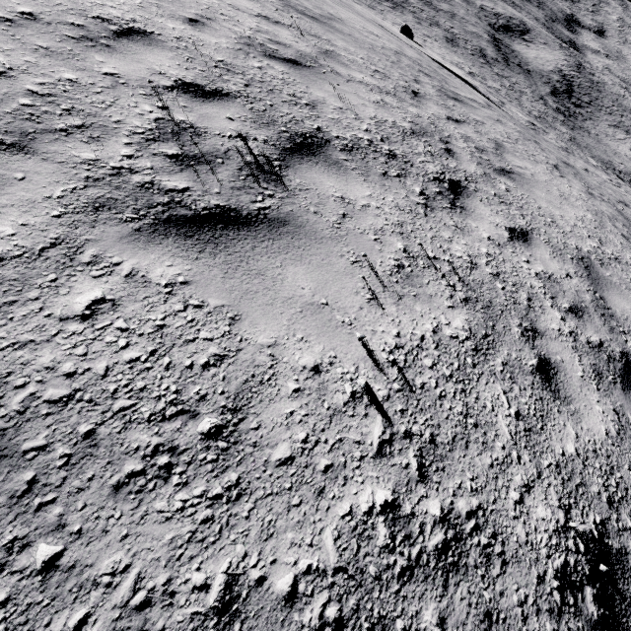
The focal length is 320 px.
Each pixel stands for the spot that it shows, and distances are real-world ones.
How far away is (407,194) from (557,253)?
234 centimetres

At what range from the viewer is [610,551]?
1.81m

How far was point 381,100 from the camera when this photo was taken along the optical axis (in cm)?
548

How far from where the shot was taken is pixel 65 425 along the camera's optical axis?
123 centimetres

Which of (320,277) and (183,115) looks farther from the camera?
(183,115)

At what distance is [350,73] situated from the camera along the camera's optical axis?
5773mm

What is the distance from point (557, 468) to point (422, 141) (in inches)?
187

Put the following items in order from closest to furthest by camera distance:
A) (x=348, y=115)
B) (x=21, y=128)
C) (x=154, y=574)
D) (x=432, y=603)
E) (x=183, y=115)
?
(x=154, y=574), (x=432, y=603), (x=21, y=128), (x=183, y=115), (x=348, y=115)

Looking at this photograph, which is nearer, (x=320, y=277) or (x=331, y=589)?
(x=331, y=589)

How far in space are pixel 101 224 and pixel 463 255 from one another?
122 inches

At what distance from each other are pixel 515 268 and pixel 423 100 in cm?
535

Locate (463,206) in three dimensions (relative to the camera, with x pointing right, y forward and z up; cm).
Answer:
(188, 400, 138)

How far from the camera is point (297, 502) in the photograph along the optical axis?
1377mm

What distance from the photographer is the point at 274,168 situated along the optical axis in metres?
2.89

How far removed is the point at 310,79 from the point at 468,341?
14.7ft

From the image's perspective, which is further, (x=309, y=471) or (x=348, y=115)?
(x=348, y=115)

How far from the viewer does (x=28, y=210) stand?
1712 mm

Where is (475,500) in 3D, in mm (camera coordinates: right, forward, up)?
(854, 1683, -986)

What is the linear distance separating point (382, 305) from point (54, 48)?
3.46m

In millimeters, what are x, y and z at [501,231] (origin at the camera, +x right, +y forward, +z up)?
(2340, 3973, 1061)

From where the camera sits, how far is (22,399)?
48.4 inches

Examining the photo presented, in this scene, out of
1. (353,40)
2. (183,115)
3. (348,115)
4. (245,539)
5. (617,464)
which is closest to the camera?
(245,539)

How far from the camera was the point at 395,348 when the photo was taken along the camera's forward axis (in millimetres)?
2104
